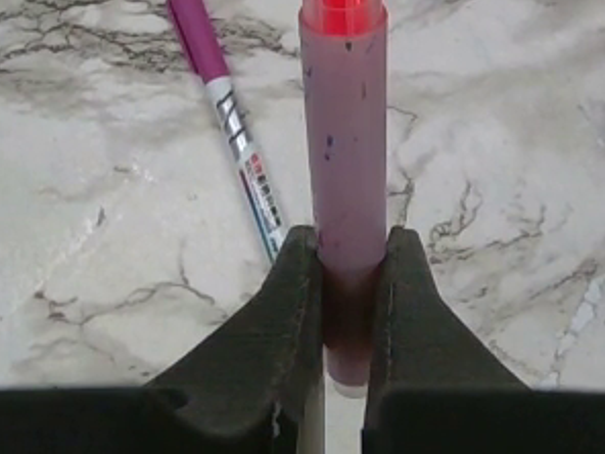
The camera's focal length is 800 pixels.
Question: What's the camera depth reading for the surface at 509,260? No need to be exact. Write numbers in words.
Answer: Thirty-two centimetres.

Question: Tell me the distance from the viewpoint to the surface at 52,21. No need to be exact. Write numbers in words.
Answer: Thirty-two centimetres.

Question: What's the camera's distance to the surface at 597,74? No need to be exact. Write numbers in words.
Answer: Thirty-two centimetres.

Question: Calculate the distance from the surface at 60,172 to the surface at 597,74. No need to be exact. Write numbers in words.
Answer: Twenty-two centimetres.

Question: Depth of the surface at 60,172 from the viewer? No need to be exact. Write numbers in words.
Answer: Thirty-two centimetres.

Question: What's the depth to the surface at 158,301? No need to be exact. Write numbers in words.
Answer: Thirty-two centimetres.

